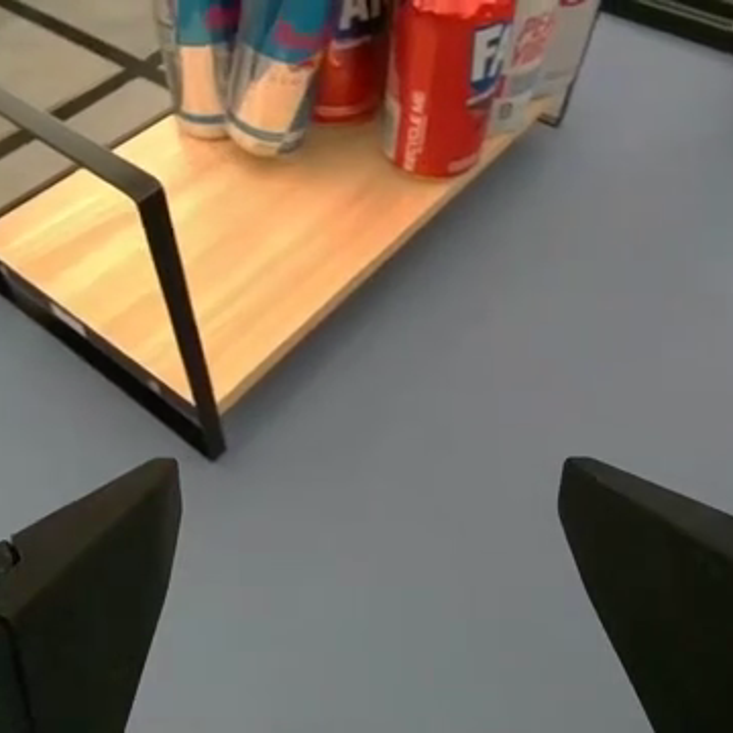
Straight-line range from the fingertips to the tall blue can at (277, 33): 324mm.
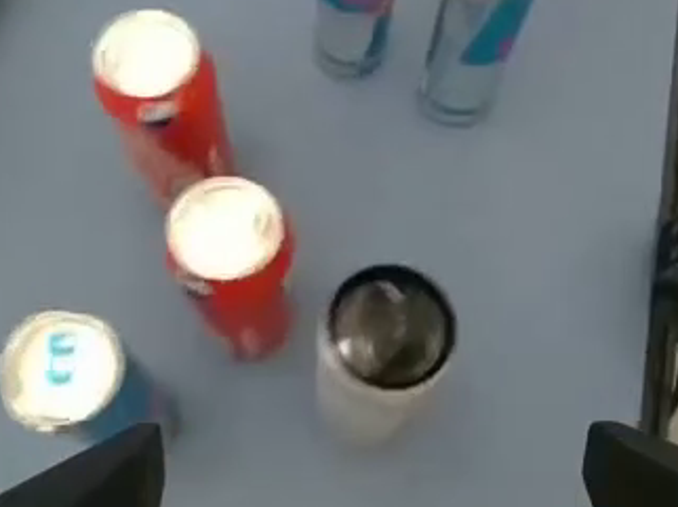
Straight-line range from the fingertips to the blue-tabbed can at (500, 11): 354mm.
